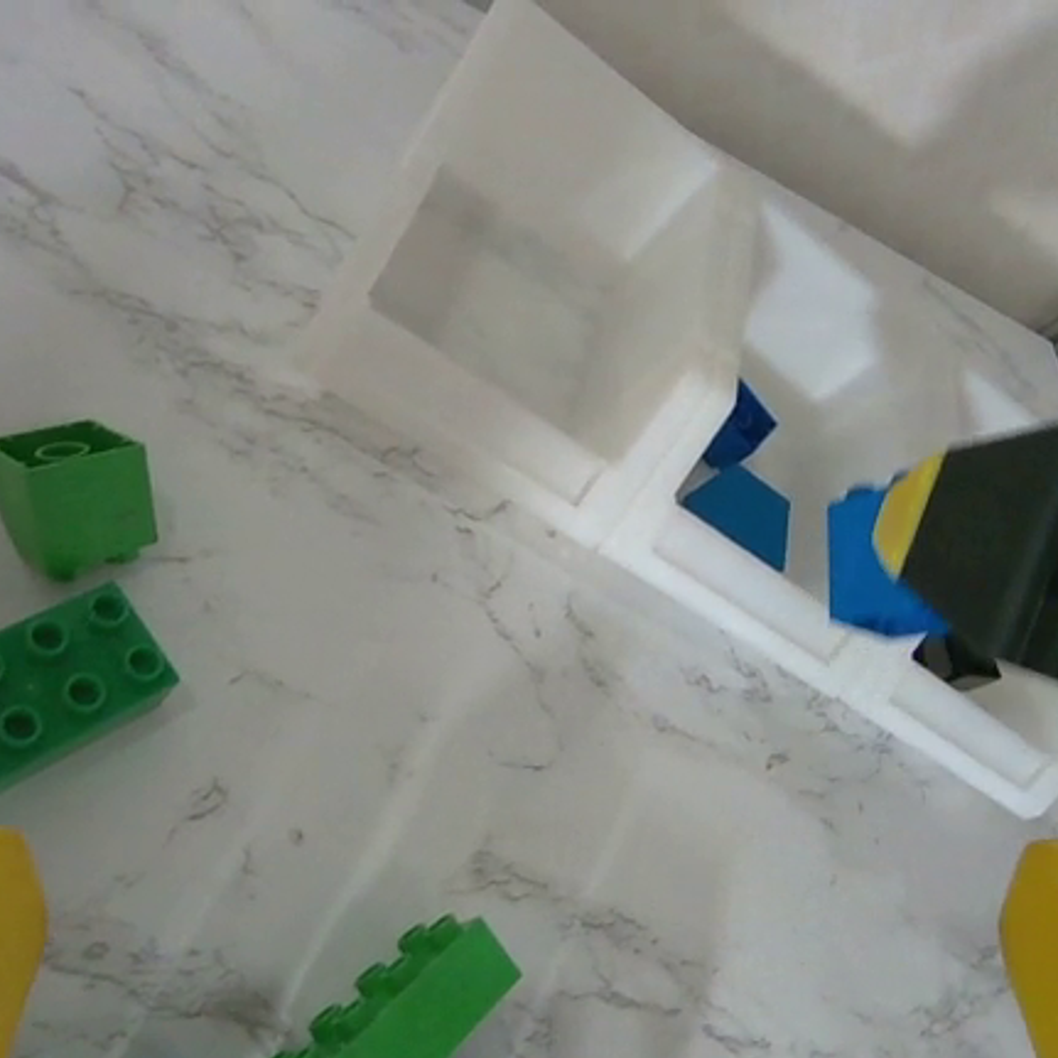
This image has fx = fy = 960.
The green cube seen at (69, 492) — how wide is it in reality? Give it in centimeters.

3.8 centimeters

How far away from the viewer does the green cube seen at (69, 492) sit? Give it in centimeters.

24.1 centimeters

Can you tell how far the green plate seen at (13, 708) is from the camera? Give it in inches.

8.5 inches

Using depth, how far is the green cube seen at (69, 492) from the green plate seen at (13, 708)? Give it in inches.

2.3 inches

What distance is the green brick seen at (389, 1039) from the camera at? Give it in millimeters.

223 millimeters

